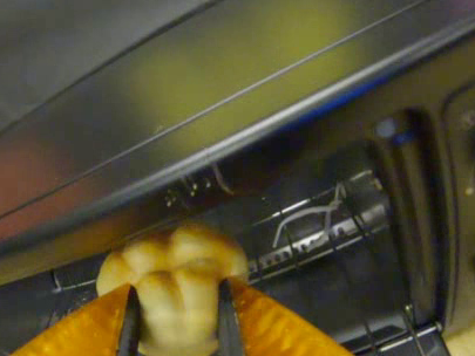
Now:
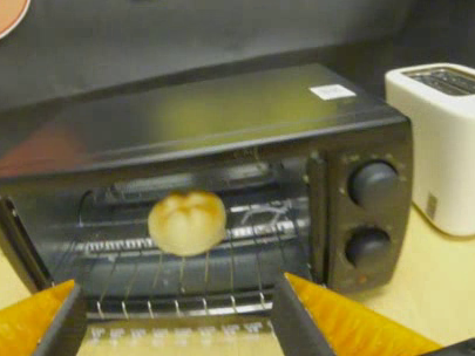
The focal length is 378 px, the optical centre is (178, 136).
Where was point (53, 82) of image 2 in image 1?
[3, 105]
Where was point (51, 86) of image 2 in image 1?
[2, 110]
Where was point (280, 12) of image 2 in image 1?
out of view
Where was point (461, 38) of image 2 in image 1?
out of view
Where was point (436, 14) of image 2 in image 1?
out of view
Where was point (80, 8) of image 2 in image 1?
out of view
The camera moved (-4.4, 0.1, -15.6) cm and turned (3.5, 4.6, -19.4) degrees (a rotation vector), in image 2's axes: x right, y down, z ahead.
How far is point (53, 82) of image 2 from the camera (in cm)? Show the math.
Same point in image 1: (3, 105)
Lens distortion: too large to triangulate
Estimated depth ≈ 65.2 cm
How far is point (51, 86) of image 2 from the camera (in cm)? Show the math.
Same point in image 1: (2, 110)
Lens distortion: too large to triangulate
Estimated depth ≈ 65.3 cm
